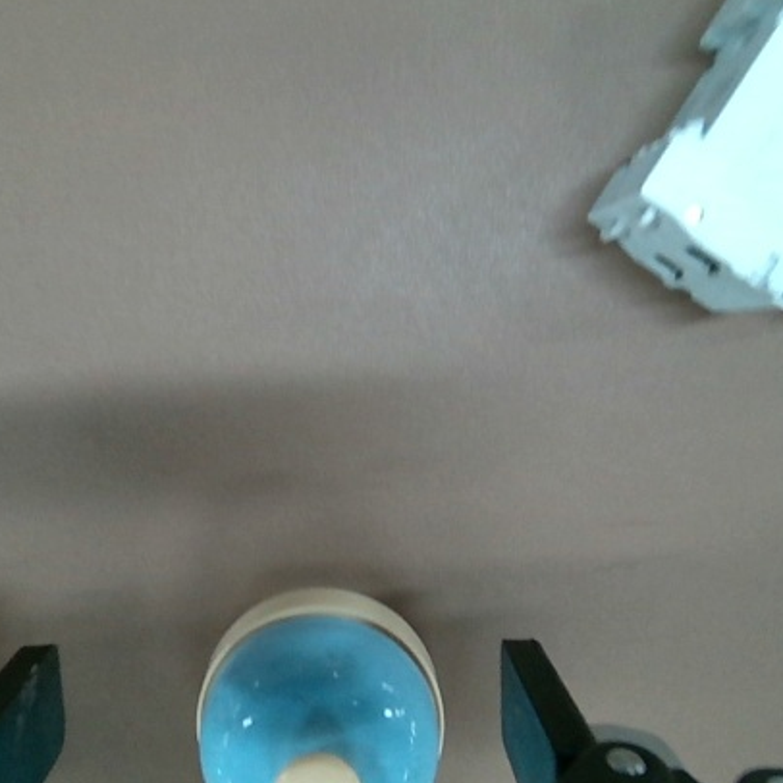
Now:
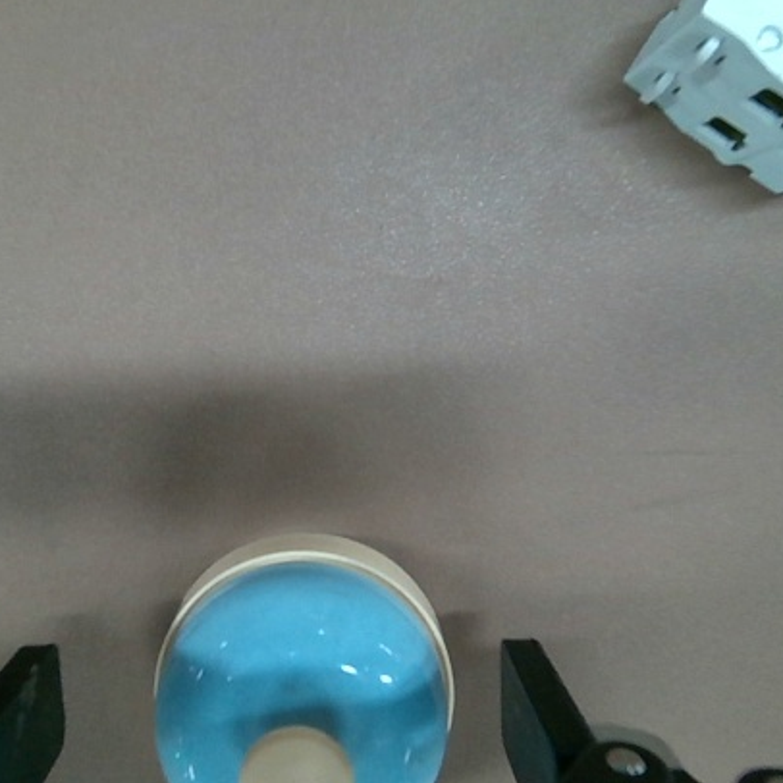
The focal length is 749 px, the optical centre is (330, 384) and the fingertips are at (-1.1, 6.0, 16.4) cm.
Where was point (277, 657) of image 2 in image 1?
[300, 695]
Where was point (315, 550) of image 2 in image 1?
[329, 604]
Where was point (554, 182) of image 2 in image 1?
[530, 299]
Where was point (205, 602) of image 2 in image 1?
[240, 647]
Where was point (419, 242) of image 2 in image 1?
[420, 334]
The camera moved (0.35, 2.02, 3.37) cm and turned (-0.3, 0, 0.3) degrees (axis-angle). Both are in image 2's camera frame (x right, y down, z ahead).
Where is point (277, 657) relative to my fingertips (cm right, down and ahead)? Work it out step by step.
In image 1: (300, 695)
Lens distortion: small
With the camera's turn undone = (300, 695) rotated by (0.3, 0, -0.3) degrees = (302, 691)
Parallax in y = 691 - 657 = 34 px
Pixels from centre = 691 - 384 = 307 px
Depth = (focal length * move down - pixels from centre * move ahead) / parallax = (749 * 2.02 - 307 * 3.37) / 34 = (1512.98 - 1034.59) / 34 = 478.39 / 34 = 14.1 cm
Right of the camera = (x - centre x) * depth / focal length = (277 - 330) * 14.1 / 749 = -1.0 cm
Down from the camera = (y - centre y) * depth / focal length = (657 - 384) * 14.1 / 749 = 5.1 cm
Offset = (right, down, depth) - fingertips = (-1.0, 5.1, 14.1) - (-1.1, 6.0, 16.4) = (0.1, -0.9, -2.3) cm
Between the fingers? maybe
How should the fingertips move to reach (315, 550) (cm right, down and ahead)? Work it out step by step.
In image 1: (329, 604)
Lens distortion: small
With the camera's turn undone = (329, 604) rotated by (0.3, 0, -0.3) degrees = (330, 600)
Parallax in y = 600 - 550 = 50 px
Pixels from centre = 600 - 384 = 216 px
Depth = (focal length * move down - pixels from centre * move ahead) / parallax = (749 * 2.02 - 216 * 3.37) / 50 = (1512.98 - 727.92) / 50 = 785.06 / 50 = 15.7 cm
Right of the camera = (x - centre x) * depth / focal length = (315 - 330) * 15.7 / 749 = -0.3 cm
Down from the camera = (y - centre y) * depth / focal length = (550 - 384) * 15.7 / 749 = 3.5 cm
Offset = (right, down, depth) - fingertips = (-0.3, 3.5, 15.7) - (-1.1, 6.0, 16.4) = (0.8, -2.5, -0.7) cm
Between the fingers? no
